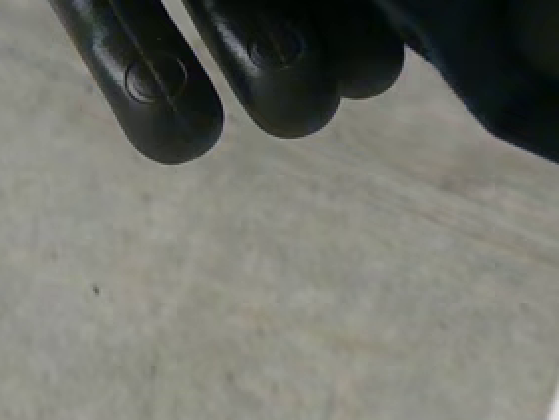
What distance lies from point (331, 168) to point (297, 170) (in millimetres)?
24

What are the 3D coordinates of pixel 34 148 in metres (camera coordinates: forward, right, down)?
(0.560, -0.168, -0.044)

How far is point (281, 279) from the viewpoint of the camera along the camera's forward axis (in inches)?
21.37

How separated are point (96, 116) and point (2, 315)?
14.7 centimetres

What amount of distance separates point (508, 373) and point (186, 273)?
230 mm

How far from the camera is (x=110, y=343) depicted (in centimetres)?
54.5

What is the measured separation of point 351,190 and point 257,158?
69 millimetres

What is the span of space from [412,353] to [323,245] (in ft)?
0.312

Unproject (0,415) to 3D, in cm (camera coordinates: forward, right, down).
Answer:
(54.5, -18.0, 13.3)

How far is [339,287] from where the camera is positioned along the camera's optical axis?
540mm

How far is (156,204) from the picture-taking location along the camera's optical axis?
1.811 feet

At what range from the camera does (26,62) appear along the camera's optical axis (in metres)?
0.566

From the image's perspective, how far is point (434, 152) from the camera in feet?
1.789

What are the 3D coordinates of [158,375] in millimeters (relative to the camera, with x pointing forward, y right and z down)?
(542, -79, 109)

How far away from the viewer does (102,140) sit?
558 mm

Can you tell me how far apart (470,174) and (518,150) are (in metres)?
0.039

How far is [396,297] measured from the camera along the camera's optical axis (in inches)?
21.17

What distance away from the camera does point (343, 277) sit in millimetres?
541
